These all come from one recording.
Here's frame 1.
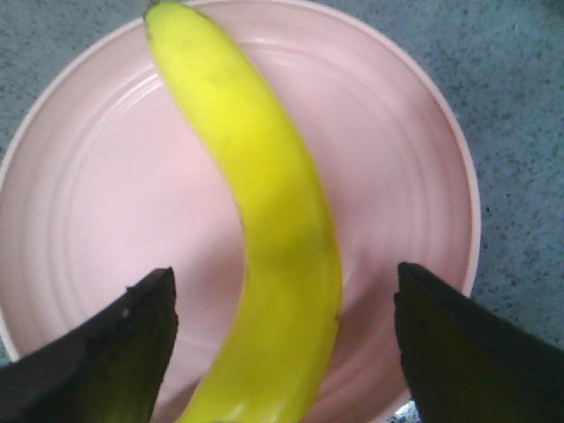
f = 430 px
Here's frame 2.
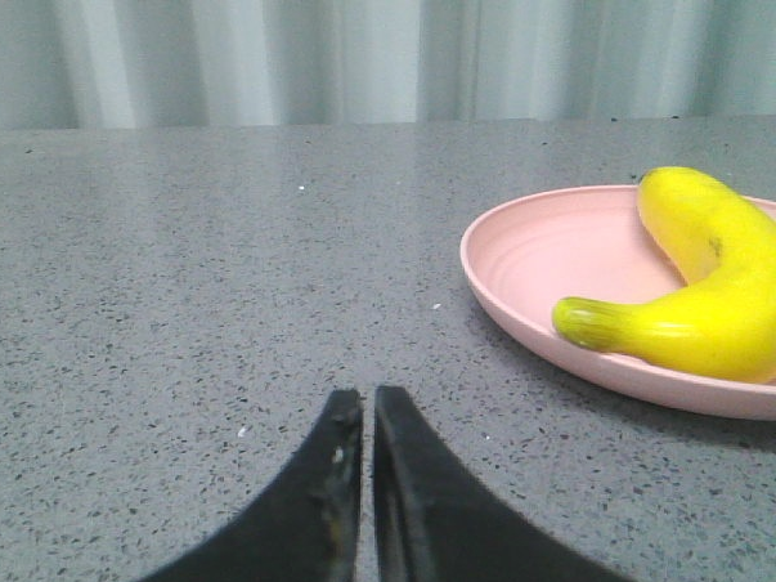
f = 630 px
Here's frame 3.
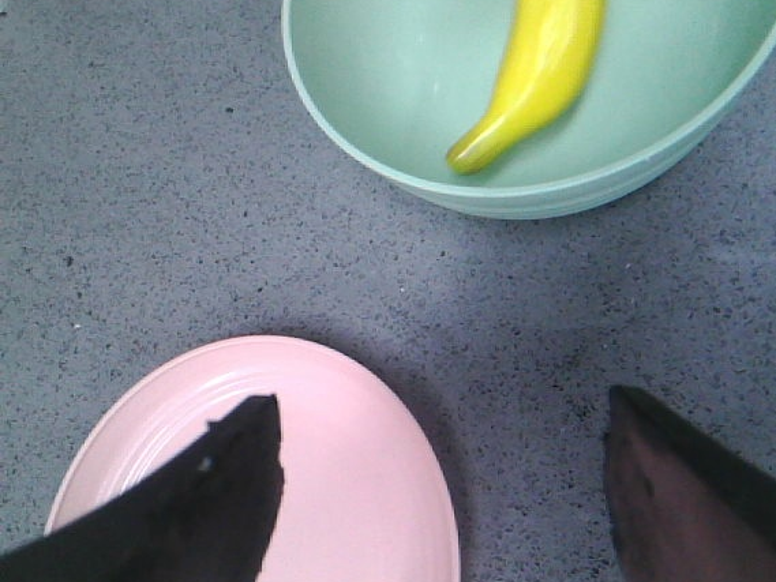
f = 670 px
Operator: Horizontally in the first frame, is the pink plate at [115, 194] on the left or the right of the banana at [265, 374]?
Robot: Left
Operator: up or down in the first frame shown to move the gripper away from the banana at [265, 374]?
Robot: Up
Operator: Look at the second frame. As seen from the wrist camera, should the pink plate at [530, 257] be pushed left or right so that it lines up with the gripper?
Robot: Left
